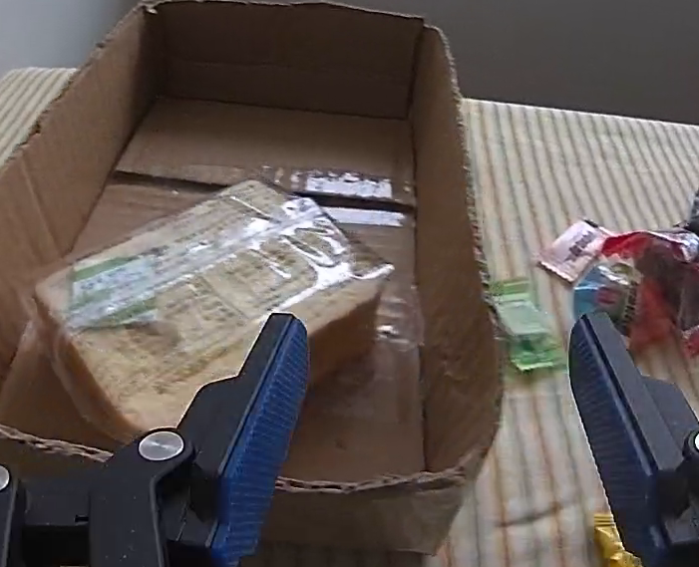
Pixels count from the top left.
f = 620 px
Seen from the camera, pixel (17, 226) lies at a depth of 8 inches.
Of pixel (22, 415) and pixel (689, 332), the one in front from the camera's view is pixel (22, 415).
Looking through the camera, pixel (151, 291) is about 8 inches away.
